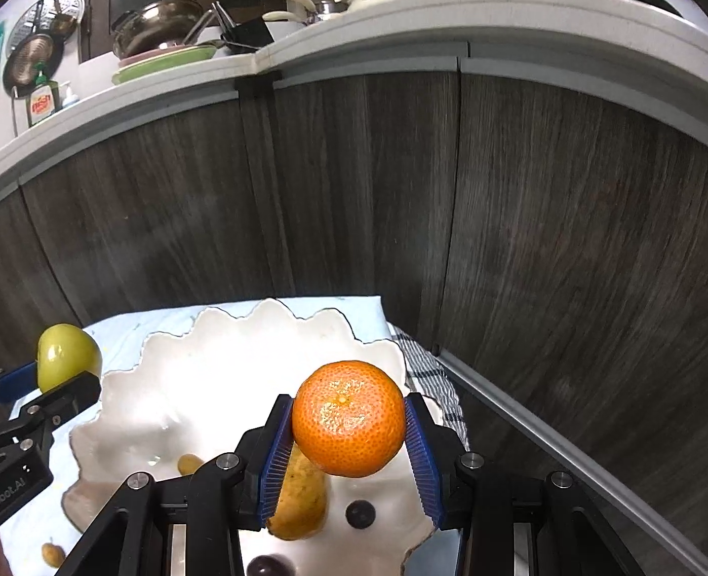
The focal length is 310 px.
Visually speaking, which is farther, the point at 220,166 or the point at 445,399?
the point at 220,166

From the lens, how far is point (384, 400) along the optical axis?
102mm

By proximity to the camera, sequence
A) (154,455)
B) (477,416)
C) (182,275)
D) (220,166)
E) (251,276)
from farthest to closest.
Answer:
(251,276) > (182,275) > (220,166) > (477,416) > (154,455)

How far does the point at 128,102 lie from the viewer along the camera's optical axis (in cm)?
30.6

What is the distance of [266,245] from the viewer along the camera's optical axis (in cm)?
60.8

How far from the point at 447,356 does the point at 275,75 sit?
1.635ft

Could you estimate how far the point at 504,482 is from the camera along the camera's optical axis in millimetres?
60

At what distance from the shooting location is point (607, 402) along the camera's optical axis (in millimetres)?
198

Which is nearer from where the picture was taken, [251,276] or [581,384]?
[581,384]

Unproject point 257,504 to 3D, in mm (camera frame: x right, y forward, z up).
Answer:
(-24, 61, -53)

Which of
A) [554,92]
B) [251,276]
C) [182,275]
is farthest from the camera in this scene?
[251,276]

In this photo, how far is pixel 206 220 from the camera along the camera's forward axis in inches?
19.79

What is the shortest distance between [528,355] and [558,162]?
0.182 meters

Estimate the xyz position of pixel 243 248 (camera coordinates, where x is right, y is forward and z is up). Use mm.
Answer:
(-213, 575, 80)

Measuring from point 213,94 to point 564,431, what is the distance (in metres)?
0.671

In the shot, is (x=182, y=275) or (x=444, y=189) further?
(x=182, y=275)

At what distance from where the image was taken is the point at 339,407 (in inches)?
3.90

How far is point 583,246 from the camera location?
0.614ft

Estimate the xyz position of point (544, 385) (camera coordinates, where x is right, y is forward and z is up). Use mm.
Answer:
(192, 259, -92)

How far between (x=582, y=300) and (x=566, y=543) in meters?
0.219

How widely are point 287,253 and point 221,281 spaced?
15.2 cm

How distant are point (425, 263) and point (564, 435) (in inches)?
9.83

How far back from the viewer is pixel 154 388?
0.237 m
